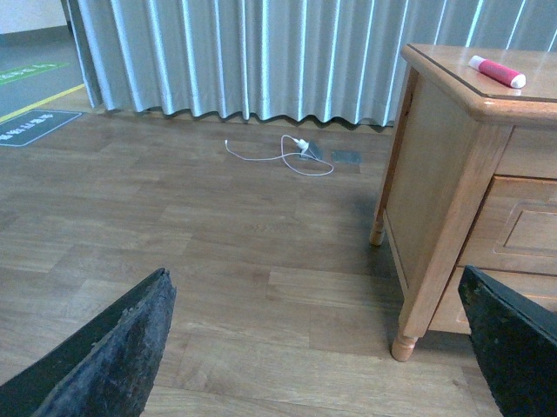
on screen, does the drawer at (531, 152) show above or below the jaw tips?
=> above
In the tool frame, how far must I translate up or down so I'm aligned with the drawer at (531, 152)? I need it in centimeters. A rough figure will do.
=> down by 7 cm
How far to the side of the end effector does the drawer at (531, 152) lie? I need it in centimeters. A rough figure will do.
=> right by 29 cm
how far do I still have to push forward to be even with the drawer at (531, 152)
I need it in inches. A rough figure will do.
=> approx. 12 in
